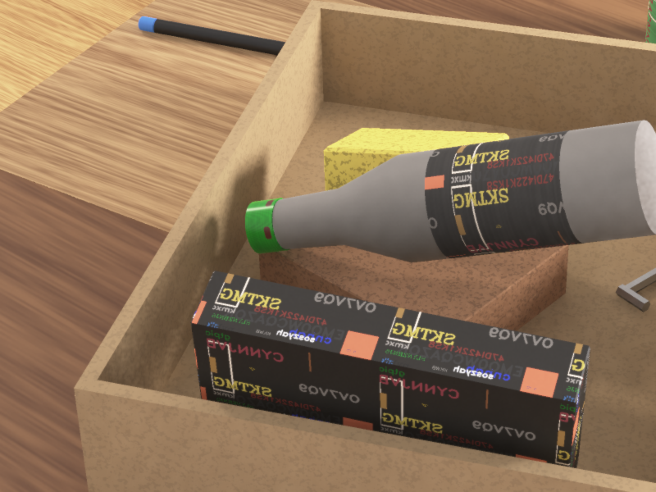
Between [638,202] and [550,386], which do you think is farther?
[638,202]

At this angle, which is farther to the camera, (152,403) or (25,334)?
(25,334)

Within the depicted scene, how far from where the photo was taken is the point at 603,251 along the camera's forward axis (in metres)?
1.129

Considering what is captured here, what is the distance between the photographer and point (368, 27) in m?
1.226

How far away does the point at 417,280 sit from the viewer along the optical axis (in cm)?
105.1

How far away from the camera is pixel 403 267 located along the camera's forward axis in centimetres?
106.1

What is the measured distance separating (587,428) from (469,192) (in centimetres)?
14.3

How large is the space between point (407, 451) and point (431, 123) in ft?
1.308

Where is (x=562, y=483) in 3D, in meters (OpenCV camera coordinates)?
(0.109, 0.110, 0.874)

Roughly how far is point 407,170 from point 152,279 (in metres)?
0.149

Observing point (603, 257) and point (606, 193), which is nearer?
point (606, 193)

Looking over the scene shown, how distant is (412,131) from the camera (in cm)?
112.9

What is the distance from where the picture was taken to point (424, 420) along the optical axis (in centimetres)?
90.3

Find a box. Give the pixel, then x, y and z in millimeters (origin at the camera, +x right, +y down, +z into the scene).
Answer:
(389, 369), at (29, 58, 882)

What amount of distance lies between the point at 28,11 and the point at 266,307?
6.356ft

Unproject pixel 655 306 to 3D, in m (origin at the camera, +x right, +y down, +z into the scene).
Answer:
(0.190, 0.035, 1.086)

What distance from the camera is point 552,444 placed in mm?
888

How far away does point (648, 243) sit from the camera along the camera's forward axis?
1.135 m
